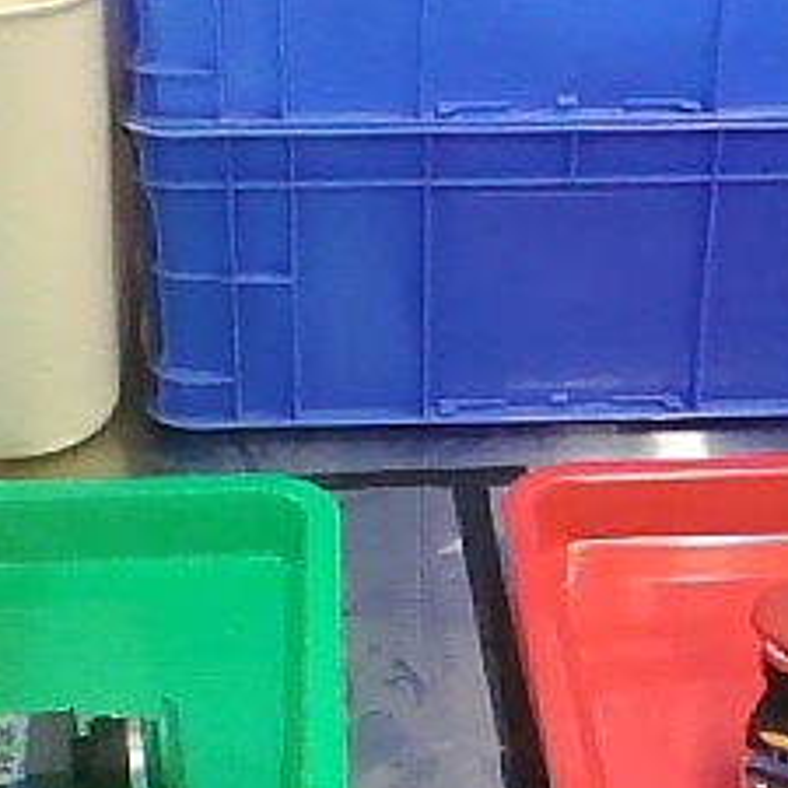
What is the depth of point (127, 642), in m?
0.715
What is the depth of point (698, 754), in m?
0.654
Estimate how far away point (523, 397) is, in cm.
87.1
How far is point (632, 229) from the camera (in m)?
0.834
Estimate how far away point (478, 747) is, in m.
0.660
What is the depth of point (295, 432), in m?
0.863
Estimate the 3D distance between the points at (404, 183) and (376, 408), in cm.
12.0
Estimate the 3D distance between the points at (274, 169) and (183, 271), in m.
0.069
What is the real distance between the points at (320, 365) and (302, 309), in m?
0.030
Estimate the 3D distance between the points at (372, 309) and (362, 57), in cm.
12.7
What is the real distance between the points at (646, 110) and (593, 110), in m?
0.025
